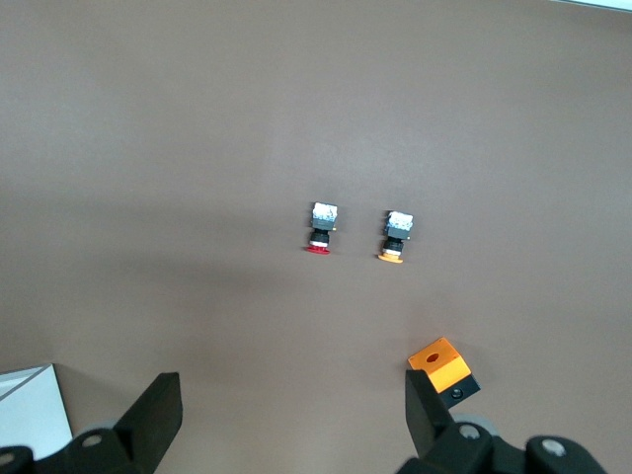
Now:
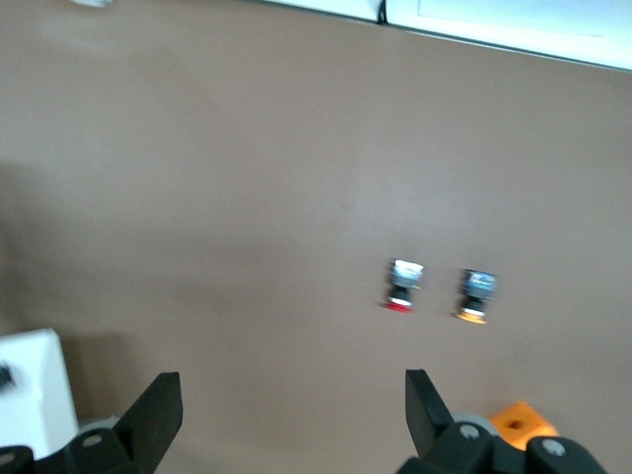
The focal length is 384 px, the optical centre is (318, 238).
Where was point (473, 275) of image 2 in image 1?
[393, 215]
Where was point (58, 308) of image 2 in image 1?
out of view
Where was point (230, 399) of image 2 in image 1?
[161, 343]
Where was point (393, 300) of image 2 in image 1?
[314, 243]
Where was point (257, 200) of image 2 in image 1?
[173, 147]
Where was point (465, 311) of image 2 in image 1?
[386, 252]
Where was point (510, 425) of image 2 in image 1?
[428, 358]
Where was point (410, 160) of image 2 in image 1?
[326, 101]
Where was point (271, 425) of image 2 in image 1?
[202, 366]
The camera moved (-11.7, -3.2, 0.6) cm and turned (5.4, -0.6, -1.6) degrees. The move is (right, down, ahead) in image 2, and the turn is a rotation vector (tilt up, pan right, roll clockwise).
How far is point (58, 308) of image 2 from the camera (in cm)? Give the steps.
Match in image 1: out of view, so can't triangulate
Depth: about 59.1 cm
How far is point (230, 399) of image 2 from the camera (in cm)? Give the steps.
Match in image 1: (161, 343)
Lens distortion: small
Without the rotation = (161, 343) rotated by (-5.4, 0.6, 1.6) degrees = (158, 378)
Parallax in x = 158 - 230 = -72 px
Pixels from centre = 158 - 318 = -160 px
Depth = (focal length * move right - pixels from centre * move ahead) / parallax = (384 * (-11.7) - (-160) * 0.6) / (-72) = (-4492.8 - (-96)) / (-72) = -4396.8 / (-72) = 61.1 cm
